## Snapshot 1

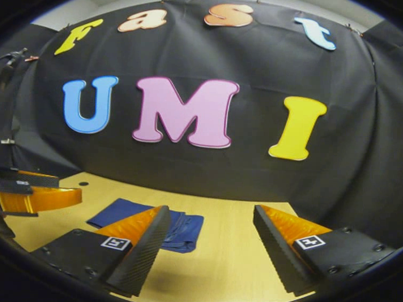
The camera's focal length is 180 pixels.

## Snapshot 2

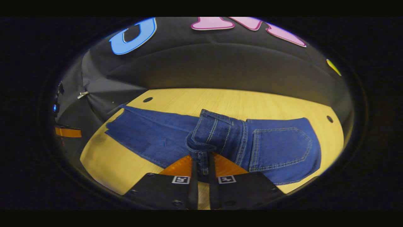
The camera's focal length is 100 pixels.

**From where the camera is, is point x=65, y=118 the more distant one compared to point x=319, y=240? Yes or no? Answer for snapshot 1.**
yes

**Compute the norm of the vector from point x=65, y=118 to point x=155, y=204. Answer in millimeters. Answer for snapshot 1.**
About 658 mm.

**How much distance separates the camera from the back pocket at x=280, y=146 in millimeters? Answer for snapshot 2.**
I'd estimate 152 mm.

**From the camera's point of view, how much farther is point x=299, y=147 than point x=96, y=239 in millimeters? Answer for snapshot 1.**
Looks like 510 mm.

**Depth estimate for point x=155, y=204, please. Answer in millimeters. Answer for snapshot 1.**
It's 714 mm away.

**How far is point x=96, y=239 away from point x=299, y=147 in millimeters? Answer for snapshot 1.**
About 677 mm apart.

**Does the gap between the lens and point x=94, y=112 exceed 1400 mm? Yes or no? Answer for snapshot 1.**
no

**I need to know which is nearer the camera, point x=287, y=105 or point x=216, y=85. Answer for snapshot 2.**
It's point x=287, y=105.

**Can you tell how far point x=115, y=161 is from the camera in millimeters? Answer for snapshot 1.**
714 mm.

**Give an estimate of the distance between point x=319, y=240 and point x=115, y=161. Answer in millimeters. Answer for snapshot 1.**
794 mm

